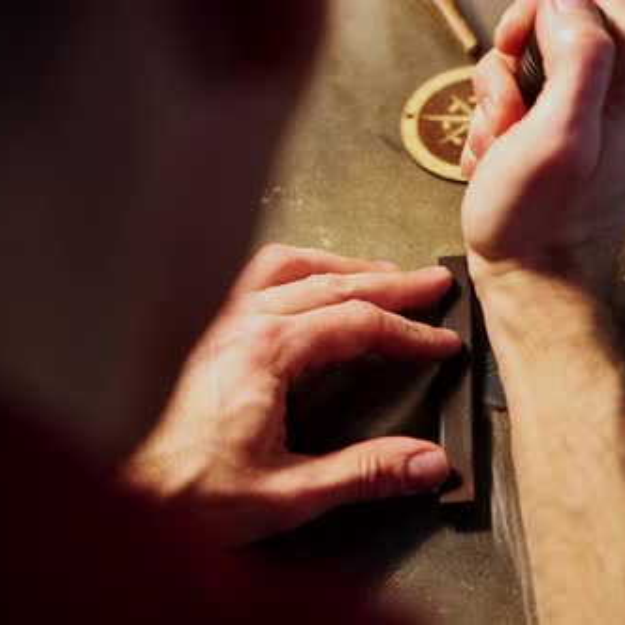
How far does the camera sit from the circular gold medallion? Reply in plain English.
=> 101.0 centimeters, roughly.
